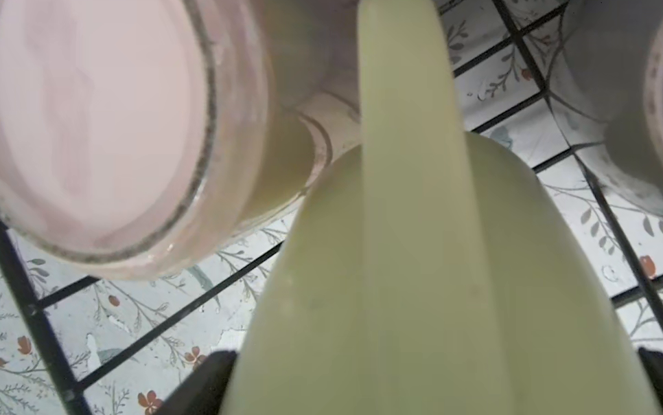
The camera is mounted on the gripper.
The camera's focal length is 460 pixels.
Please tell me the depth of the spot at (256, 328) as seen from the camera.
About 9.0 cm from the camera.

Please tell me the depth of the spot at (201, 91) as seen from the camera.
About 10.2 cm from the camera.

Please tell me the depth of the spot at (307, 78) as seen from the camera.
About 12.2 cm from the camera.

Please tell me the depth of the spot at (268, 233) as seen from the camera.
About 27.7 cm from the camera.

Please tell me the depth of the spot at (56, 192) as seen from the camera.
About 12.1 cm from the camera.

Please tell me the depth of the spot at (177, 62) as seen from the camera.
About 10.4 cm from the camera.

